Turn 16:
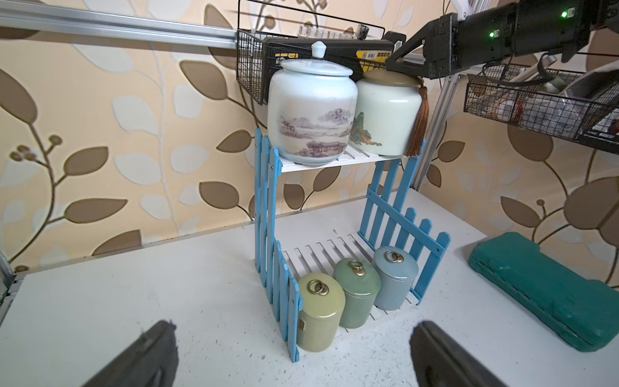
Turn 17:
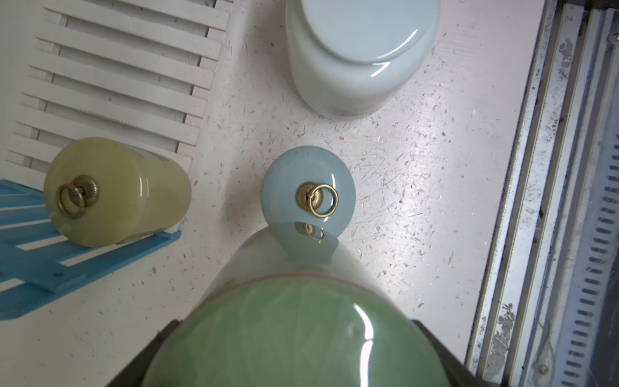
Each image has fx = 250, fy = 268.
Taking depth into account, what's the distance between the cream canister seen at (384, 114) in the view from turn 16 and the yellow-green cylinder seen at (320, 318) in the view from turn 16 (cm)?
approximately 30.0 centimetres
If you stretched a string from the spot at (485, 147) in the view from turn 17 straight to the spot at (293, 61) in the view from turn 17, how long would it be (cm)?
approximately 23.5 centimetres
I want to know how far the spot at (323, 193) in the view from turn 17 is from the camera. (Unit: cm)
approximately 19.4 centimetres
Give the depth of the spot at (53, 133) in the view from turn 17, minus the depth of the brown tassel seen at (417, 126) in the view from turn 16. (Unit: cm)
-12.9 centimetres
